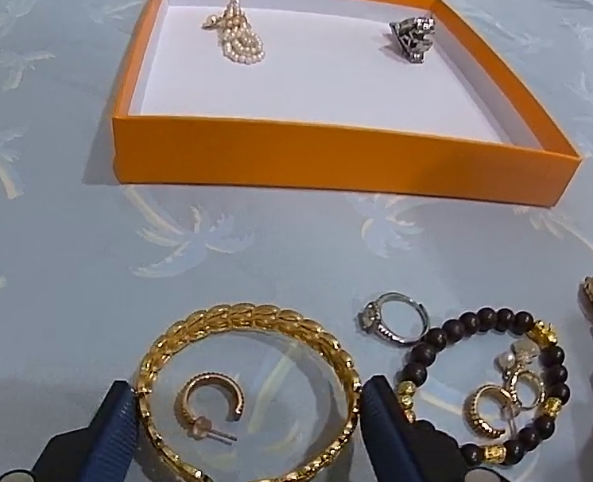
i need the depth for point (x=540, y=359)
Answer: About 6.2 inches
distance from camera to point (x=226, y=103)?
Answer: About 9.2 inches
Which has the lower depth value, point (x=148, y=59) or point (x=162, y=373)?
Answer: Point (x=162, y=373)
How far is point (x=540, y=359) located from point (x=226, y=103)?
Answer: About 7.1 inches
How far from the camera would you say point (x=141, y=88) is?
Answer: About 8.6 inches
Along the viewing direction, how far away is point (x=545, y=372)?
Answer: About 6.0 inches
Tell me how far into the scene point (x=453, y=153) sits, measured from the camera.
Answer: About 7.5 inches
